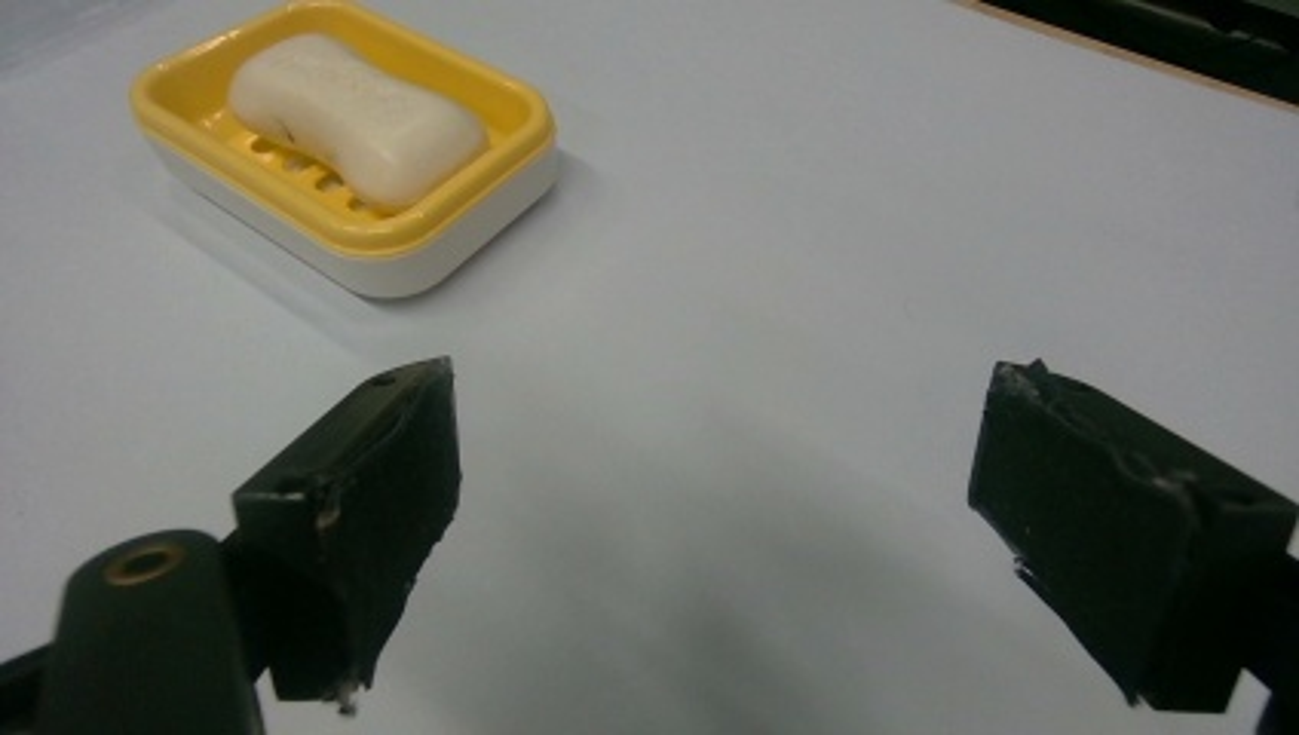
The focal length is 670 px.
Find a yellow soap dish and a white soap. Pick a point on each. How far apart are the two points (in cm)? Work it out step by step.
Yellow soap dish: pixel (384, 252), depth ~ 19.6 cm
White soap: pixel (390, 133), depth ~ 21.1 cm
Difference across the image ~ 4.1 cm
Depth difference = 21.1 - 19.6 = 1.5 cm
Straight-line distance = sqrt(difference across the image**2 + depth difference**2) = sqrt(4.1**2 + 1.5**2) = 4.4 cm
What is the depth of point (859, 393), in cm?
21.7
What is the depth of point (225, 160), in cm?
20.7
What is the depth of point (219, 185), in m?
0.215
